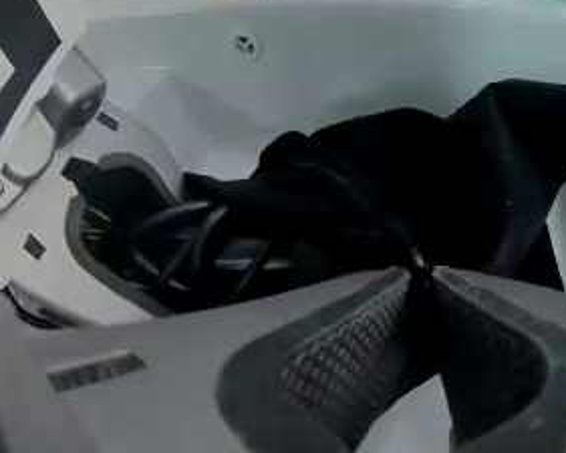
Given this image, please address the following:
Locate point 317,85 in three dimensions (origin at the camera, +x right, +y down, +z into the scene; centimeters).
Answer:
(2.1, -10.6, 22.2)

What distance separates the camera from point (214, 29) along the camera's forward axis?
8.77 inches

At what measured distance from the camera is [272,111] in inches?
10.50

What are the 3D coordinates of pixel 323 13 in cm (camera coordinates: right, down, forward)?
(1.6, -13.6, 17.0)

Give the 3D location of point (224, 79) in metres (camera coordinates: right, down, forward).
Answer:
(-0.058, -0.122, 0.260)

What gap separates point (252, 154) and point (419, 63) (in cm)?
18.5

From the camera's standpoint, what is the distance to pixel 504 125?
0.399ft

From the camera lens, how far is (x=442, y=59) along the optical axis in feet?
0.507

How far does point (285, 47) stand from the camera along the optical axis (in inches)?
8.11

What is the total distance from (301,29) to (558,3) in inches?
7.07

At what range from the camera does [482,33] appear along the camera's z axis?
4.98 inches

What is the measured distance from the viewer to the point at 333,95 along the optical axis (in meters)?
0.222

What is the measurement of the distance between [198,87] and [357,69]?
0.160m

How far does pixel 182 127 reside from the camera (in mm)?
306

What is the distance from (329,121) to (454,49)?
123mm

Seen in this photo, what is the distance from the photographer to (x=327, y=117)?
0.800 ft
